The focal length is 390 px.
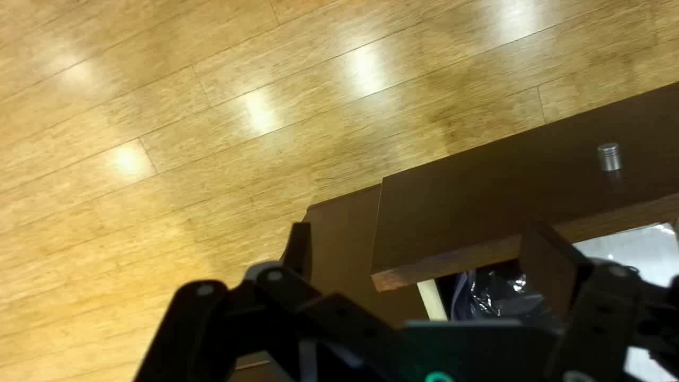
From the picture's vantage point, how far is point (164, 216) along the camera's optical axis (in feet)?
4.571

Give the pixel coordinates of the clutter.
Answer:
[503, 294]

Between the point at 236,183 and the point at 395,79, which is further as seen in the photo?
the point at 236,183

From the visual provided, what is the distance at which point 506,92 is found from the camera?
115.4cm

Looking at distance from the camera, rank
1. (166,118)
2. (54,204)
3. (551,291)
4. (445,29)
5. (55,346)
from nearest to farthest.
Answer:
(551,291) → (445,29) → (166,118) → (54,204) → (55,346)

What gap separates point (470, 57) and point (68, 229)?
1.538 metres

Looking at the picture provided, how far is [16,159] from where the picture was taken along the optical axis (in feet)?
4.581

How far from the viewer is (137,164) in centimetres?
133.5

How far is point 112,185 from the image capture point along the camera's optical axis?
137.5cm

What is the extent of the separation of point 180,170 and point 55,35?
21.85 inches

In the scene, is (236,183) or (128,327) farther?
(128,327)

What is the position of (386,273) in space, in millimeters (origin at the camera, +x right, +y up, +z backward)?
(29, -52, -253)

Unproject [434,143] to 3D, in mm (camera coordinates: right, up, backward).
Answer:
(289, 157, -1223)

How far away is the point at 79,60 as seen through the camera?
1.238 metres

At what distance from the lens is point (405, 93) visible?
3.866ft

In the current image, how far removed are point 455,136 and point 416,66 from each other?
0.246m

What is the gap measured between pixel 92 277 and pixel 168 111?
0.775 m

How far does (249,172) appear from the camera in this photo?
1306 millimetres
